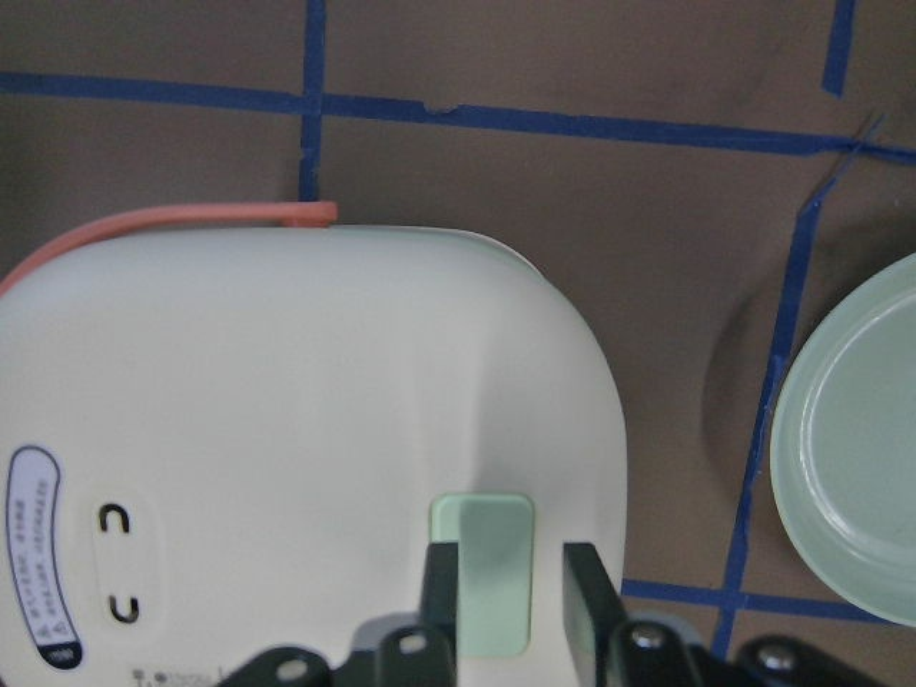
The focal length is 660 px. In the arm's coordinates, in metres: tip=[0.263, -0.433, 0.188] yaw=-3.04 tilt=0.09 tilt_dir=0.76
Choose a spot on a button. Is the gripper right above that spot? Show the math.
Button: at (483, 574)
Spot straight below the gripper: (511, 579)
Error right in the picture ≈ -0.007 m
Error up in the picture ≈ 0.001 m
Picture right, in the arm's axes = (cos(yaw), sin(yaw)) = (cos(-3.04), sin(-3.04)) = (-0.995, -0.101)
Picture up, in the arm's axes = (-sin(yaw), cos(yaw)) = (0.101, -0.995)
Move = error right × picture right + error up × picture up = -0.007 × (-0.995, -0.101) + 0.001 × (0.101, -0.995) = (0.007, 0.000) m
Target = tip + move = (0.263, -0.433) + (0.007, 0.000) = (0.270, -0.433) m
Distance to move = √(0.007² + 0.000²) = 0.007 m
Lined up (within 0.02 m)? 0.007 < 0.02, so yes
